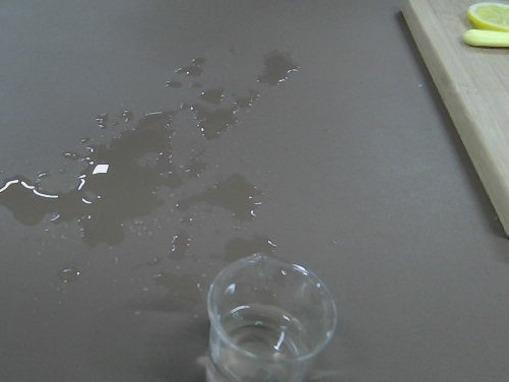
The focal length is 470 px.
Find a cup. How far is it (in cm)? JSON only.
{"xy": [272, 312], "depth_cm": 25.3}
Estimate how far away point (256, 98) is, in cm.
38.8
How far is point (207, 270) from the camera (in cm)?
27.1
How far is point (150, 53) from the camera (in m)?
0.435
